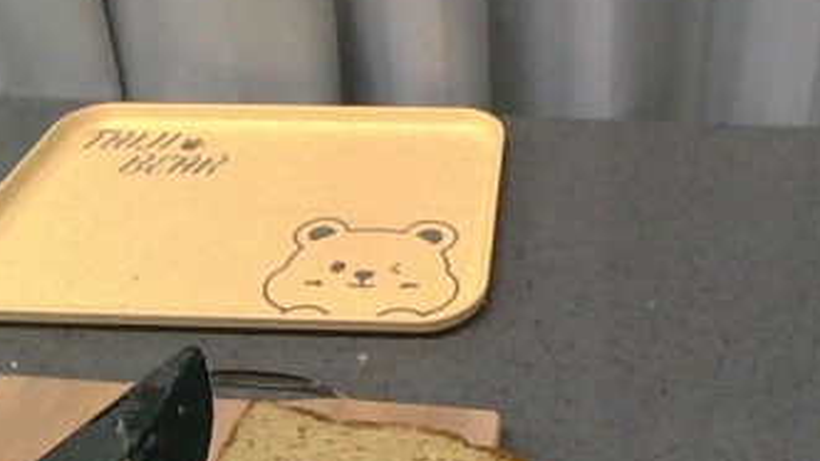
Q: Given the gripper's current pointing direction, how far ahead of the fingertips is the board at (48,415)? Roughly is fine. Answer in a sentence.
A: The along-axis distance from the fingertips to the board at (48,415) works out to 10 in.
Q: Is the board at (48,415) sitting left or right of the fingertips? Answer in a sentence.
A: To line up with the board at (48,415), the gripper must shift left.
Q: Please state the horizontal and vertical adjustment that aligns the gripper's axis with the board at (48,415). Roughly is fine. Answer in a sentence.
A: To line the gripper up with the board at (48,415) in its own frame, it should move 9 in to the left and 10 in down.
